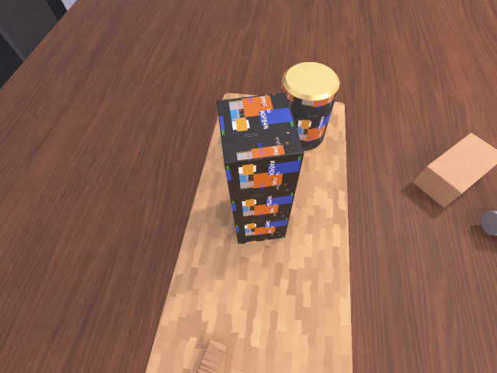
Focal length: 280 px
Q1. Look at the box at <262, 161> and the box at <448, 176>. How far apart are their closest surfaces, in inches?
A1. 7.9 in.

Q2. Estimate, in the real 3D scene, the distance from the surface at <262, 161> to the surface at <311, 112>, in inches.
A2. 7.2 in.

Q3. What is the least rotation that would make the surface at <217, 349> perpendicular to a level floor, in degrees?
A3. 90°.

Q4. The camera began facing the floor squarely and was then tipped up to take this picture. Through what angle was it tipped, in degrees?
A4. 31°.

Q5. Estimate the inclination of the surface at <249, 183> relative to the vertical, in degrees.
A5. 0°.

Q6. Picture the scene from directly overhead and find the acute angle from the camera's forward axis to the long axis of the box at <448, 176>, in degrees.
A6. 57°.

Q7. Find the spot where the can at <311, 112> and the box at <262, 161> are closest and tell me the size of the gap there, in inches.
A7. 3.2 in.

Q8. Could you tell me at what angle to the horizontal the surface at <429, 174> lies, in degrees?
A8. 89°.

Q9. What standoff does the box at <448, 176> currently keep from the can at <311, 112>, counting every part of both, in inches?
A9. 5.6 in.

